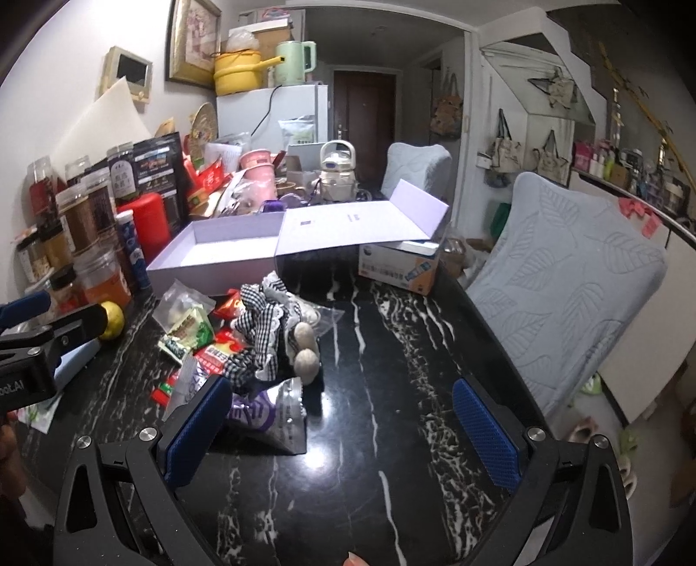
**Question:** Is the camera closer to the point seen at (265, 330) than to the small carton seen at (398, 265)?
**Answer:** Yes

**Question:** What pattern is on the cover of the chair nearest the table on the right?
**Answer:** The light grey chair cover has a pattern of leaves.

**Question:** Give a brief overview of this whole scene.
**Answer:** A cluttered home dining area is seen past a gripper with blue pads on its fingers. The dark table holds packaged snacks, jars and boxes, with covered chairs beside it. Behind it are a white fridge with a yellow pot and a green jug on top, and a dark door further back.

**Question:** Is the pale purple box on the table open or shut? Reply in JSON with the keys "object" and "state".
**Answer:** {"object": "pale purple box", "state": "open"}

